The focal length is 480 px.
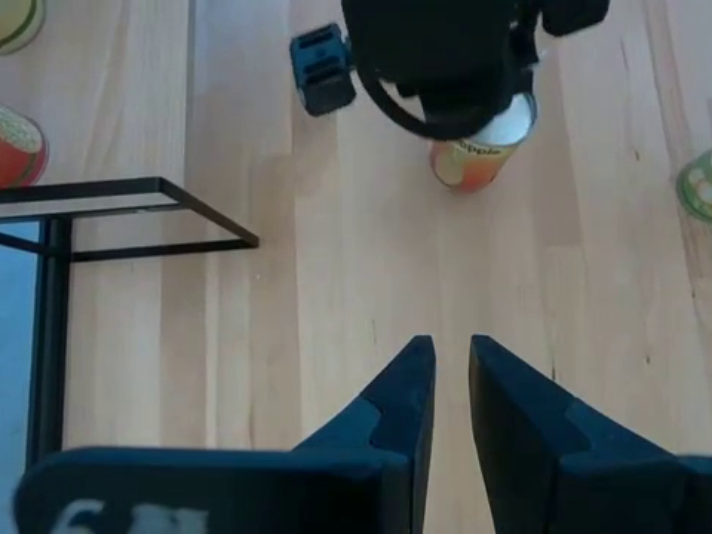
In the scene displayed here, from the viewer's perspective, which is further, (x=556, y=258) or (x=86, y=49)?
(x=556, y=258)

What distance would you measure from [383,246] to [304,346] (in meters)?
0.124

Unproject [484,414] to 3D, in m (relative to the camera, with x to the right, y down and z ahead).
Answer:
(0.024, 0.027, 0.086)

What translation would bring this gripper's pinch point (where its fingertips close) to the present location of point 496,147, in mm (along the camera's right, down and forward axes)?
(86, -111, 250)

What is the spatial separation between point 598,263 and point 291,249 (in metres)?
0.302

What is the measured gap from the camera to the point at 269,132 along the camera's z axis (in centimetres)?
52.0

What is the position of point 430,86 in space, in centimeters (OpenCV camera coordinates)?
(3.4, -8.1, 21.4)

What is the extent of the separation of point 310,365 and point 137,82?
0.280m

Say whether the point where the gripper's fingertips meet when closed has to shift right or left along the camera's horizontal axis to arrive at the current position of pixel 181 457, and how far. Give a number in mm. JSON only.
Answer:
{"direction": "left", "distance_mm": 34}

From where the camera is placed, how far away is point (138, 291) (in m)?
0.512

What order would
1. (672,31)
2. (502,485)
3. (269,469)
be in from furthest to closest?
(672,31)
(502,485)
(269,469)

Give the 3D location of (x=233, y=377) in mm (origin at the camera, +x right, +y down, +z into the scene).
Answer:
(-118, 108, 480)

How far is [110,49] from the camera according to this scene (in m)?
0.392

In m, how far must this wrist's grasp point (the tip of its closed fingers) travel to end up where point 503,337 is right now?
0.359

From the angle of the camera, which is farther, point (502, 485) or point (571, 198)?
point (571, 198)

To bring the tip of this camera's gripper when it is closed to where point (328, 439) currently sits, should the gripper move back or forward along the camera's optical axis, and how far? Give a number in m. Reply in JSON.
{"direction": "back", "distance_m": 0.046}

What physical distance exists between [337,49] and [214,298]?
29.6 centimetres

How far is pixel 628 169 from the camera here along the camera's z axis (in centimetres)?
45.0

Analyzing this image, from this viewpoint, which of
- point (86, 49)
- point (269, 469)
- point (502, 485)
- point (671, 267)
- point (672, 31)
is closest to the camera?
point (269, 469)

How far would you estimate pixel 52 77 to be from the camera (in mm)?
395

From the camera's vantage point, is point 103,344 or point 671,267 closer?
point 671,267

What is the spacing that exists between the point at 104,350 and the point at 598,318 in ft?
1.598

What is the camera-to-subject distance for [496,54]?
185mm

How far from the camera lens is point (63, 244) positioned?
0.524m

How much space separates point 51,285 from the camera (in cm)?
51.3

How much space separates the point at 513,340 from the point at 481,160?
0.564ft

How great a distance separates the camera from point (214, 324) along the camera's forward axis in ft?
1.616
